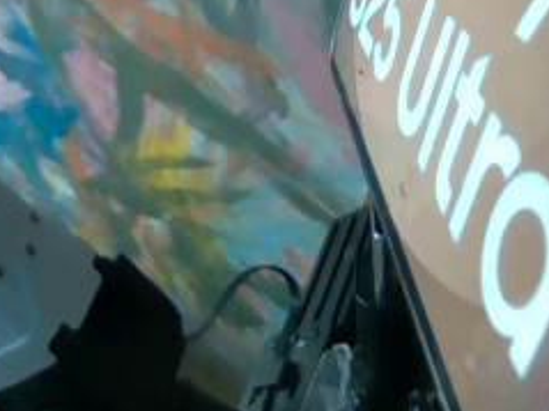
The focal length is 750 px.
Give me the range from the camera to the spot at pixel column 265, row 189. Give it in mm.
I'd estimate 1222 mm.
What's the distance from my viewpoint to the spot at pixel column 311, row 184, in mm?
Looks like 1164 mm.
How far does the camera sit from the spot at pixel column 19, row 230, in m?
About 0.352 m from the camera.
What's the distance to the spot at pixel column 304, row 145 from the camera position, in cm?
Somewhere near 110.5 cm.
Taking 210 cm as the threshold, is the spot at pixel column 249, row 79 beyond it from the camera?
No
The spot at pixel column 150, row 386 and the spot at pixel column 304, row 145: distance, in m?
Around 0.745 m, point to point.
